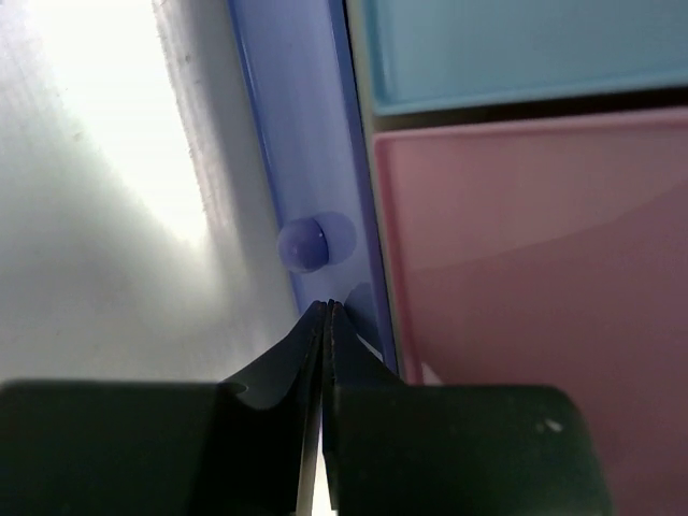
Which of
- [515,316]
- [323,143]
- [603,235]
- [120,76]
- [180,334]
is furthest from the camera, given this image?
[180,334]

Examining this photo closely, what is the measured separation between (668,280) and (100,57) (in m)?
0.166

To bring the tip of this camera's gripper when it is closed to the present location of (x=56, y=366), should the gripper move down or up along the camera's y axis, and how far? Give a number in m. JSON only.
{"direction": "down", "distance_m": 0.021}

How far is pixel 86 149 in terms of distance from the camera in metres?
0.143

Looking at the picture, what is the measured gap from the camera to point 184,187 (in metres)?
0.160

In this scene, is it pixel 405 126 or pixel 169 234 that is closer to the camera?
pixel 405 126

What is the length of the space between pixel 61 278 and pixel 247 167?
79 mm

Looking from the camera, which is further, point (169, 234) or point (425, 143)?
point (169, 234)

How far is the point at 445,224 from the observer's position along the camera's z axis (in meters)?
0.089

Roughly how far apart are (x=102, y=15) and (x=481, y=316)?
150 mm

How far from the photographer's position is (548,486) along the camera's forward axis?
0.029 metres

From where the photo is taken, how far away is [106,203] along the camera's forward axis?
0.149 meters

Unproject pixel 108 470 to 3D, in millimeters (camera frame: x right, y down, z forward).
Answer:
(-17, 15, 30)

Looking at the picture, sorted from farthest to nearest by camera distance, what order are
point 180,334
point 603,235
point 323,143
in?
point 180,334
point 323,143
point 603,235

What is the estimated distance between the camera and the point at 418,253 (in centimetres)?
10.1

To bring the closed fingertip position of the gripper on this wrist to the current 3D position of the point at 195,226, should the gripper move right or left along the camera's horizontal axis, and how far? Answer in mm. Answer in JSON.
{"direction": "left", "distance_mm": 52}

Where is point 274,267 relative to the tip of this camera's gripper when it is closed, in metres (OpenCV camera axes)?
(-0.024, -0.015, 0.036)

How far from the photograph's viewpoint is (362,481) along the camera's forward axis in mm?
30

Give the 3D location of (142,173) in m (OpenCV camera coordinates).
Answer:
(-0.074, -0.033, 0.152)

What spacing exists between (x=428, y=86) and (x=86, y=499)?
0.079 metres

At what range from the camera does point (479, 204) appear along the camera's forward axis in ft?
0.258

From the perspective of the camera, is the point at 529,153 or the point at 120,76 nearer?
the point at 529,153

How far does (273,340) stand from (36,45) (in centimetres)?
13.7

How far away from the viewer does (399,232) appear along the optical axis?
0.344ft

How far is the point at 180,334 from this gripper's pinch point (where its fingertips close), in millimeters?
67

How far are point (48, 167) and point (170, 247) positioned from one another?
0.047 metres

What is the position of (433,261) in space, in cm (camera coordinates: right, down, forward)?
(2.1, -0.1, 9.7)
